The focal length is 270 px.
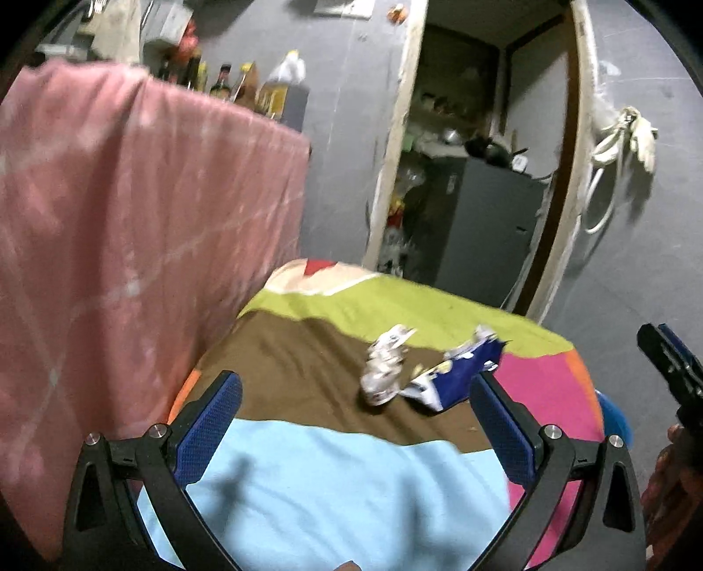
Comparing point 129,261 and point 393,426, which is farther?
point 393,426

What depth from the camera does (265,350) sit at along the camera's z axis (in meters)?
0.24

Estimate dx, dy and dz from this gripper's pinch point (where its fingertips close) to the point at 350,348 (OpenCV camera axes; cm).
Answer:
(-0.2, 1.9, 14.2)

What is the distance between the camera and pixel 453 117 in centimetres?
161.0

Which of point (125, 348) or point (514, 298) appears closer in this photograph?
point (125, 348)

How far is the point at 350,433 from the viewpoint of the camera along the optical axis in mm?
176

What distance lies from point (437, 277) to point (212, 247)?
110.6cm

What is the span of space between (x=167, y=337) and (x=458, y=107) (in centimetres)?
223.0

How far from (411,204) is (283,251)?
133.8 cm

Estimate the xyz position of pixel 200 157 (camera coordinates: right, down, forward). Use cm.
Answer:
(-13.3, -12.0, 18.4)

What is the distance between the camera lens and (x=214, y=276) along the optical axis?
28.3 centimetres

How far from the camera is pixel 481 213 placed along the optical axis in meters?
1.08

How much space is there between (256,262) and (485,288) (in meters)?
1.17

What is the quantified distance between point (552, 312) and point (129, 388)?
4.003ft

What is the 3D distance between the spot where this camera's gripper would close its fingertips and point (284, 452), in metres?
0.09

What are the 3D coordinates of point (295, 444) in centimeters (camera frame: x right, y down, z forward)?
(-3.9, 10.2, 16.2)

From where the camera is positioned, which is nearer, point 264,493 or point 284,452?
point 264,493

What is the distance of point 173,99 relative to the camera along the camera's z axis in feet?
0.39

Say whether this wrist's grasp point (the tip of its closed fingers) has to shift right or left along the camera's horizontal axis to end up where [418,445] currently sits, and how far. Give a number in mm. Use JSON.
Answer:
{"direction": "right", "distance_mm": 49}

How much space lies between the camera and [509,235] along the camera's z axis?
1.12m

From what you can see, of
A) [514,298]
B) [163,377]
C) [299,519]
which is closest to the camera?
[299,519]

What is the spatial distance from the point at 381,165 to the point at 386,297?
0.48m

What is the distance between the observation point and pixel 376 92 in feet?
1.94

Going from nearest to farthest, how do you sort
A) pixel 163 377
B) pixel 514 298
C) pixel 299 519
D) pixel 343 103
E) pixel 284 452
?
pixel 299 519, pixel 284 452, pixel 163 377, pixel 343 103, pixel 514 298

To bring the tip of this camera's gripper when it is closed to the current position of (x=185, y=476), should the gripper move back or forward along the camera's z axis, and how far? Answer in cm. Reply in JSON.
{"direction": "back", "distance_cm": 7.6}

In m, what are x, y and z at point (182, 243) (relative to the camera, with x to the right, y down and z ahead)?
(-0.146, -0.045, 0.195)

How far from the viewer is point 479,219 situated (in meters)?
1.09
